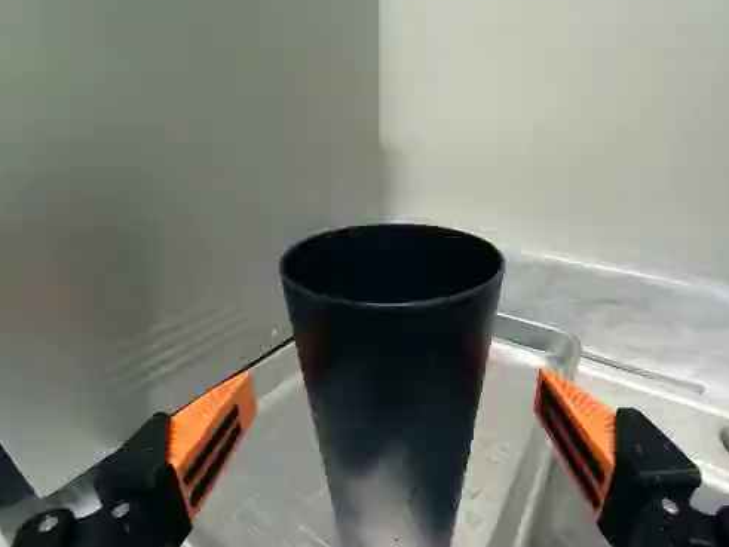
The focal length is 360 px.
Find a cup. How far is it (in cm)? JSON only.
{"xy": [400, 449], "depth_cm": 13.5}
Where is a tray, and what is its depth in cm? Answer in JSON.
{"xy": [554, 353], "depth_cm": 35.5}
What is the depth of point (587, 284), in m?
0.360
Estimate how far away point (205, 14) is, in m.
0.201
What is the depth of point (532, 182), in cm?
37.3
